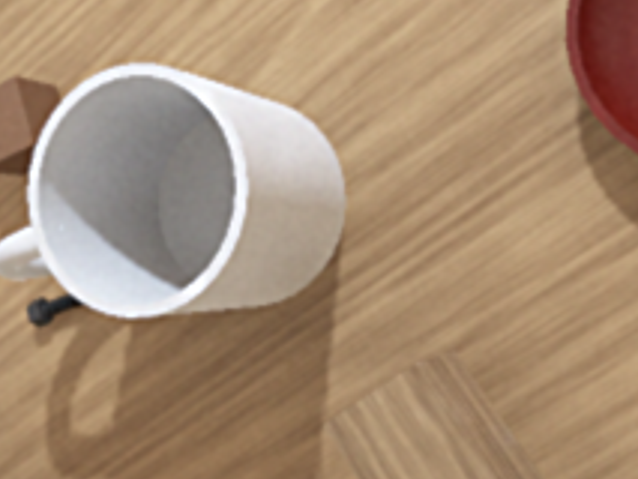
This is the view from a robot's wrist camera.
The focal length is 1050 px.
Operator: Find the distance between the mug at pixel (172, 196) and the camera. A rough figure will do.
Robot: around 14 in
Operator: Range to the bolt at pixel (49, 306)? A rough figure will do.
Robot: around 15 in
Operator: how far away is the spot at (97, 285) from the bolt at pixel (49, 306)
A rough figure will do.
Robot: around 3 in
